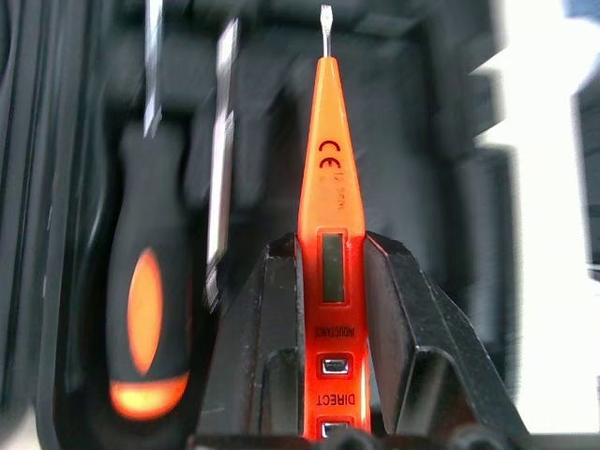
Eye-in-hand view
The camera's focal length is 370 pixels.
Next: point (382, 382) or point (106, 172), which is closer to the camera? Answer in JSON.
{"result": "point (382, 382)"}

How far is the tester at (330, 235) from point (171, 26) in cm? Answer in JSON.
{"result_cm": 8.9}

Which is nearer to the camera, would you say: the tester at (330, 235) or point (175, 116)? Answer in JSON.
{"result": "tester at (330, 235)"}

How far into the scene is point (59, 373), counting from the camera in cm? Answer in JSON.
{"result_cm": 9.7}

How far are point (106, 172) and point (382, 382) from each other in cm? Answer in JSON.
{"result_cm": 9.3}

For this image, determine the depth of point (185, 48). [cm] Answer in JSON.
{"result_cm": 11.8}

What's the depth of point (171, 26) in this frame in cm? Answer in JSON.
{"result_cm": 12.0}

